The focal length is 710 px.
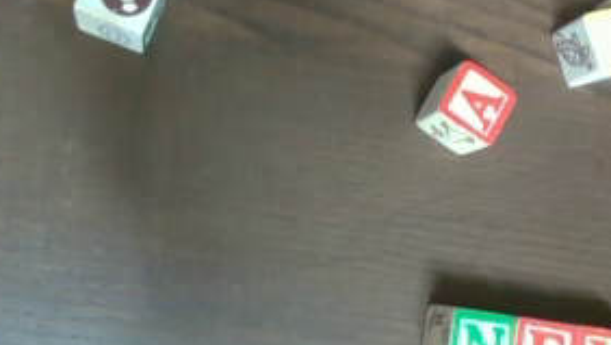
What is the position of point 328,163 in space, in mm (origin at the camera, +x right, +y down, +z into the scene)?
(11, -4, 328)

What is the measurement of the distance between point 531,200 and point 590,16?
9.4cm

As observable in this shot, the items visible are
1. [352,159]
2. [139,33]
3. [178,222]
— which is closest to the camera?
[139,33]

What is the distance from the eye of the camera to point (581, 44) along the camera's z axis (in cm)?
34.1

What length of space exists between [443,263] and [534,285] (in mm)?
48

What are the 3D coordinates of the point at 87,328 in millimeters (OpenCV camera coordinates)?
(-90, 64, 297)

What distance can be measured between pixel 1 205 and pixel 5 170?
0.57 inches

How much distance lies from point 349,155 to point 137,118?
0.10 meters

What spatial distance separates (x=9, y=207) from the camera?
296 mm

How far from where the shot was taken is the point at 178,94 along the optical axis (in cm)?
31.8

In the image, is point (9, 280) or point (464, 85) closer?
point (9, 280)

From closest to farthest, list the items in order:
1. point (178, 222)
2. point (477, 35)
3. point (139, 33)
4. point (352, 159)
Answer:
point (139, 33)
point (178, 222)
point (352, 159)
point (477, 35)

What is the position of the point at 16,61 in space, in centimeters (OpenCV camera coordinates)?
(-12.5, -4.8, 30.4)

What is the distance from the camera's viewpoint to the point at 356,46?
1.112 ft

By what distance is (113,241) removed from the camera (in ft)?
1.00

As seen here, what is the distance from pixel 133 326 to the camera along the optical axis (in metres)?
0.30

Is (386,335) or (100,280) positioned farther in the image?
(386,335)

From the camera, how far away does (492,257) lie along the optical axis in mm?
340

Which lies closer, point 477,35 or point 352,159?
point 352,159

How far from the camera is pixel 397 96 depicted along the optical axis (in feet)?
1.12

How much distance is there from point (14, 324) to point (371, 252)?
0.507 ft

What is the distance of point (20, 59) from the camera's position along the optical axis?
0.30 m
